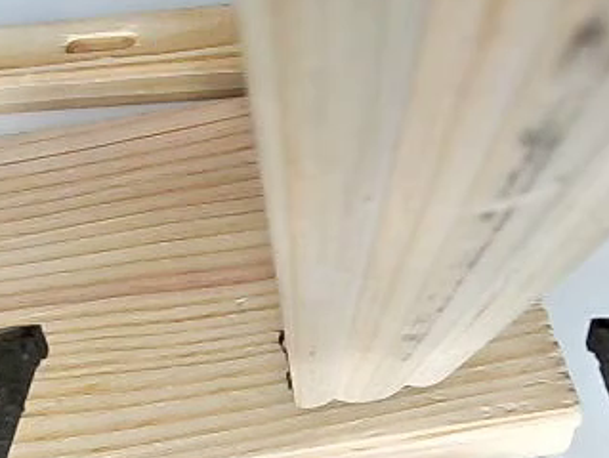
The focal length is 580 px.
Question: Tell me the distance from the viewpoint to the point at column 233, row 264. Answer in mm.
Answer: 165 mm

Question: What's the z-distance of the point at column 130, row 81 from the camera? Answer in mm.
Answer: 240 mm

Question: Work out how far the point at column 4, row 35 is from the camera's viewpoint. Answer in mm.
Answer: 254 mm

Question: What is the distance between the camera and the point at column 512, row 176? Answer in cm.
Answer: 6.9 cm

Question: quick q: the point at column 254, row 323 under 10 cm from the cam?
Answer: Nope

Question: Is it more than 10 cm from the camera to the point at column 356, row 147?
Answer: Nope

